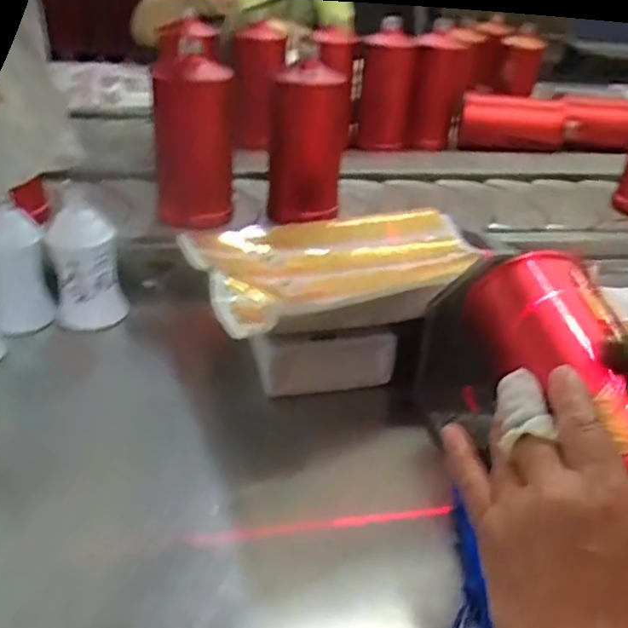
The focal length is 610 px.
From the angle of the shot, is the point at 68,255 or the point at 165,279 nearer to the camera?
the point at 68,255

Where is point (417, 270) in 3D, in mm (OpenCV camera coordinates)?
(102, -43, 602)

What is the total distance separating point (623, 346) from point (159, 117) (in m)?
0.520

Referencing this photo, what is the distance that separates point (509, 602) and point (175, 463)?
0.790 feet

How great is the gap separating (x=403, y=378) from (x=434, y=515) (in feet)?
0.425

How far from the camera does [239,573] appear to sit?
34.1cm

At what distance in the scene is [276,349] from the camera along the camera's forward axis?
471 mm

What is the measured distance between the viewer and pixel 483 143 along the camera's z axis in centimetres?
123.8

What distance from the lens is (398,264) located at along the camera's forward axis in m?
0.603

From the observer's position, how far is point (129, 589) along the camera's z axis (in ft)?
1.086

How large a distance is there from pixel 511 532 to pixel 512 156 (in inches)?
33.48

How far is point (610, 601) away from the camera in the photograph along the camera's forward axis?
0.231 m

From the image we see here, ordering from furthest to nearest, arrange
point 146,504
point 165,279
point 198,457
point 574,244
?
1. point 574,244
2. point 165,279
3. point 198,457
4. point 146,504

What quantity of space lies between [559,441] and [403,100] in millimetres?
792

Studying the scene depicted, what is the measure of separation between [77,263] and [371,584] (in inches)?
14.40

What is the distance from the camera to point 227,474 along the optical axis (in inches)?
16.05

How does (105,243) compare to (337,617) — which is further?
(105,243)

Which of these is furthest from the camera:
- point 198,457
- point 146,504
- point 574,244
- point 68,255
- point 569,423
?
point 574,244

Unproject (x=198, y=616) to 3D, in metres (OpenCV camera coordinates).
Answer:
(-0.061, 0.159, 0.321)

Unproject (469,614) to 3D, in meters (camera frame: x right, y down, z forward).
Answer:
(0.083, 0.161, 0.324)

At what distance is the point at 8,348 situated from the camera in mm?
527

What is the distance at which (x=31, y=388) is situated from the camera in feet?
1.605
